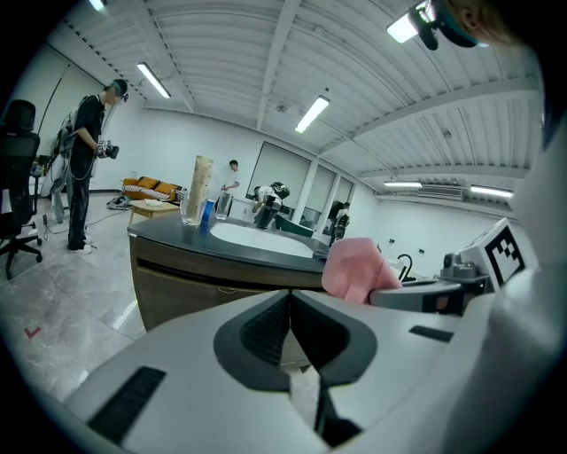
nearer the camera? the spot at 368,133 or the spot at 328,303 The spot at 328,303.
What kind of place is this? A large, white-walled indoor workspace
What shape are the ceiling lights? The ceiling lights are long, thin rectangles.
From the viewpoint of this shot, is the spot at 221,173 under 1.3 metres away? Reply YES or NO. NO.
Quick one: depth of the spot at 304,233? Approx. 3.58 metres.
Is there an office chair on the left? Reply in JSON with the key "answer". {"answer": "yes"}
the spot at pixel 191,288 further from lens than the pink cloth at pixel 355,270
Reply YES or NO. YES.
